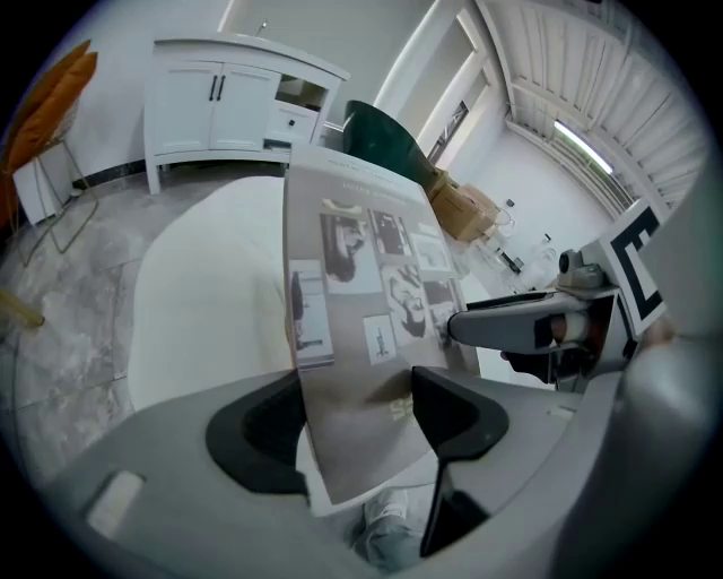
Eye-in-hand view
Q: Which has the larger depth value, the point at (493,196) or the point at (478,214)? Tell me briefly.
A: The point at (493,196) lies farther out.
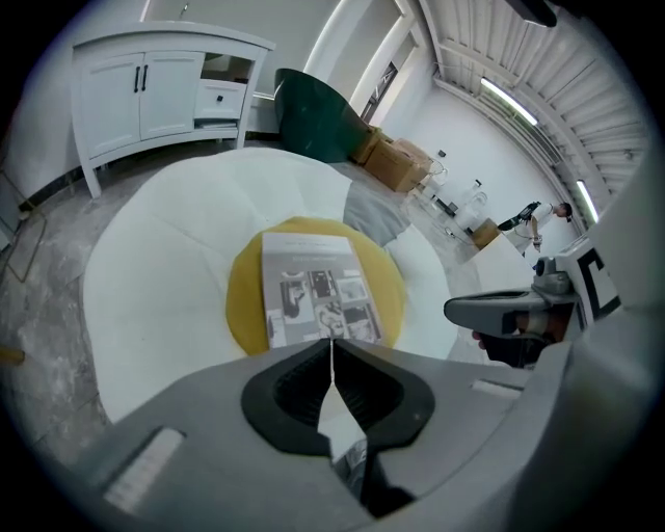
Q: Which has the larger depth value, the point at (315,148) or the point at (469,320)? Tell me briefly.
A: The point at (315,148) lies farther out.
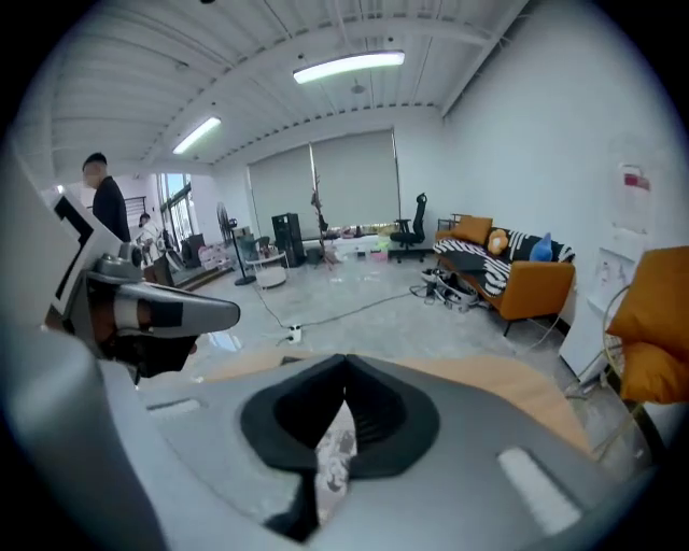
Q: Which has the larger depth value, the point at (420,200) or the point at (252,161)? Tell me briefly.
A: The point at (252,161) lies farther out.
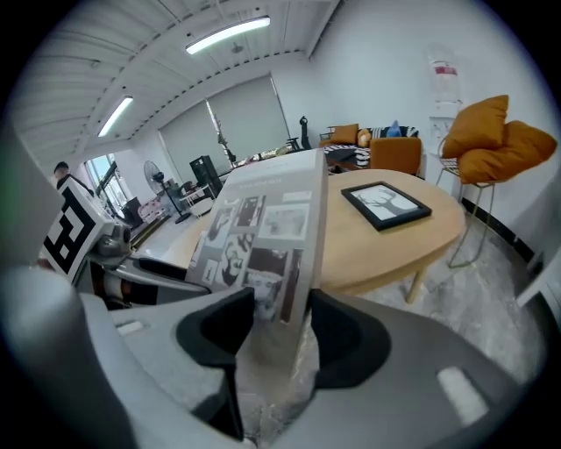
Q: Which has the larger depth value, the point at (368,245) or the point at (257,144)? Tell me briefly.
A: The point at (257,144) lies farther out.
